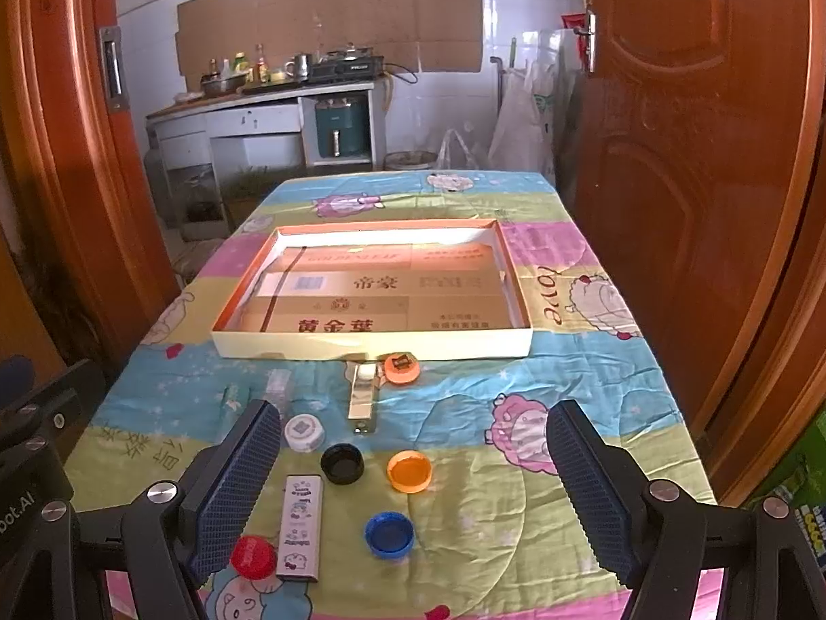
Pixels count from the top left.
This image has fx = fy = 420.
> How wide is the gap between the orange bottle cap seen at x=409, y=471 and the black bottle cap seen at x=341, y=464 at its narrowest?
About 0.019 meters.
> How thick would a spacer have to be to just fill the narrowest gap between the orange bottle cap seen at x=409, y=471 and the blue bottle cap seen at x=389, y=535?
About 0.021 meters.
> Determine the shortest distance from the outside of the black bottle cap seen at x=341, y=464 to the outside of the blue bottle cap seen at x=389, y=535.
About 0.035 meters.
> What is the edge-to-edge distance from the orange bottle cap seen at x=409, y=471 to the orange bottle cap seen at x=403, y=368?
About 0.076 meters.
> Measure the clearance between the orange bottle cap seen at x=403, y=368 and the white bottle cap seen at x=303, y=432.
About 0.073 meters.
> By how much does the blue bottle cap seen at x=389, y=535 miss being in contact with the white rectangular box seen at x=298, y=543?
About 0.030 meters.
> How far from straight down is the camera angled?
About 54 degrees.
